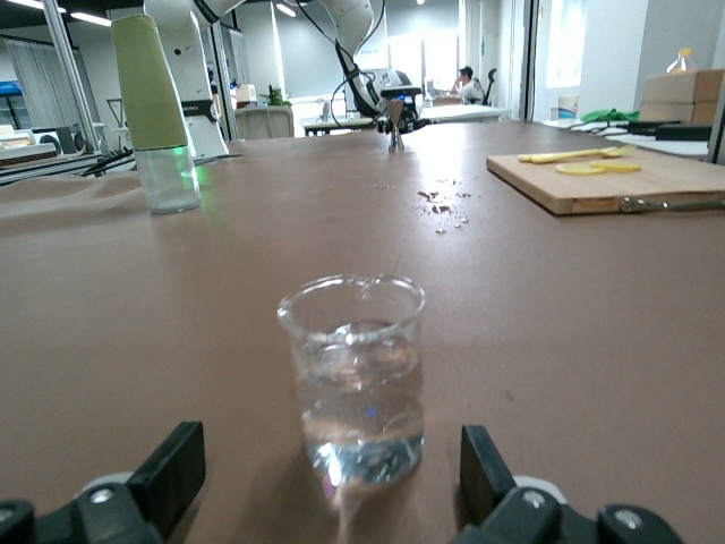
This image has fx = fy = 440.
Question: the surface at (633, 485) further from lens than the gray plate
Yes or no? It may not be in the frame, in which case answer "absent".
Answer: absent

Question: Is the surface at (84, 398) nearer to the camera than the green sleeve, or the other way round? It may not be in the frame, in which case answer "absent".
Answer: The surface at (84, 398)

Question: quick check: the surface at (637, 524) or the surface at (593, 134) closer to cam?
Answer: The surface at (637, 524)

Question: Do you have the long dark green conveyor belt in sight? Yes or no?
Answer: No

